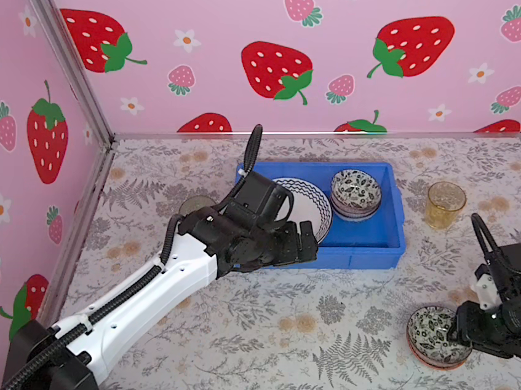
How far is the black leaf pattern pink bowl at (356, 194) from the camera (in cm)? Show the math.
Real span ~ 11.8 cm
Edges: (331, 194), (382, 194)
Span in pixels = 382 - 331 = 51 px
Focal length ~ 450 px
Distance = focal length * real span / span in pixels = 450 * 11.8 / 51 = 104.1 cm
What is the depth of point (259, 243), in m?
0.651
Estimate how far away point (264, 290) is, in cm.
95.5
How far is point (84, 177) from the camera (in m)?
1.198
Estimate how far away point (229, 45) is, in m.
1.071
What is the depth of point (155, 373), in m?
0.850
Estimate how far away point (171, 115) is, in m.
1.219
